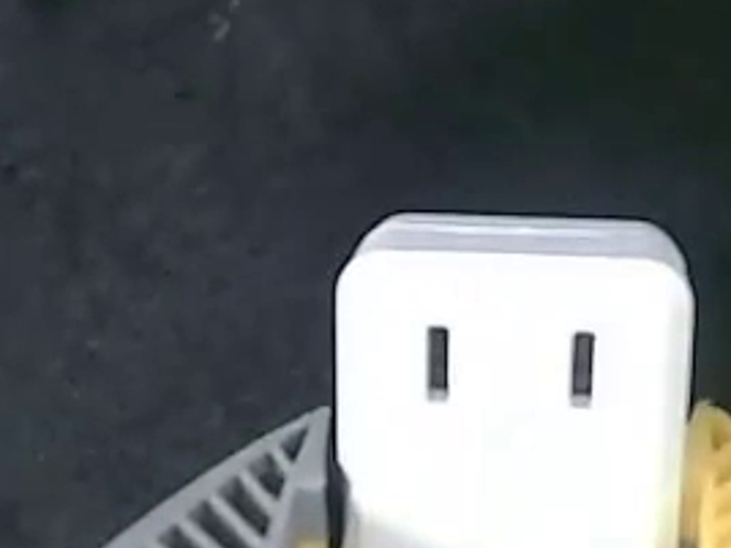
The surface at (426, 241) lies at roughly 10.1 centimetres from the camera.
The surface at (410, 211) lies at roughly 11.9 centimetres from the camera.
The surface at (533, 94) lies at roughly 11.4 centimetres from the camera.
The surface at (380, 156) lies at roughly 11.8 centimetres from the camera.
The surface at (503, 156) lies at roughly 11.6 centimetres from the camera.
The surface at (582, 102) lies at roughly 11.3 centimetres from the camera.
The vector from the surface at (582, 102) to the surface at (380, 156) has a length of 2.0 centimetres.
